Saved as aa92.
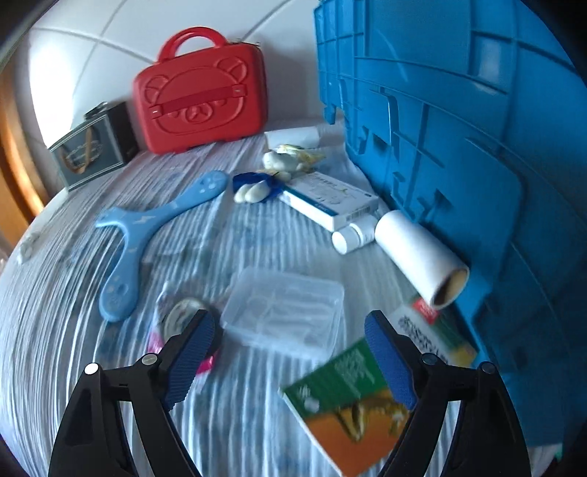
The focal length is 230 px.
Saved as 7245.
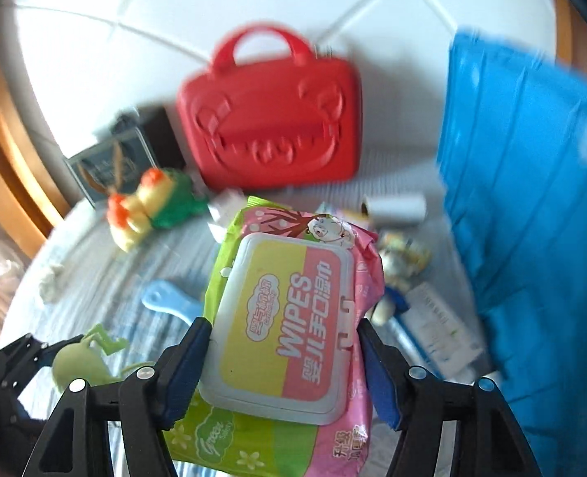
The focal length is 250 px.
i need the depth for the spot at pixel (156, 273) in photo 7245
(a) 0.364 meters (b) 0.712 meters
(a)
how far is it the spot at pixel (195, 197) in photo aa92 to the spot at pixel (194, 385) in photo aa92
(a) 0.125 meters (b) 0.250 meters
(b)
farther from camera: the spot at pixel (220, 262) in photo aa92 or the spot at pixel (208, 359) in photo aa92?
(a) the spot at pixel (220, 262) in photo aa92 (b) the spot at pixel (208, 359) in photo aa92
(a)
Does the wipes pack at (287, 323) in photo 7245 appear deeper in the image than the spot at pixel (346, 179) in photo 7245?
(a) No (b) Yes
(a)
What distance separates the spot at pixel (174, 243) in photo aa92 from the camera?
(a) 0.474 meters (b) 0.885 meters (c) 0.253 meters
(c)
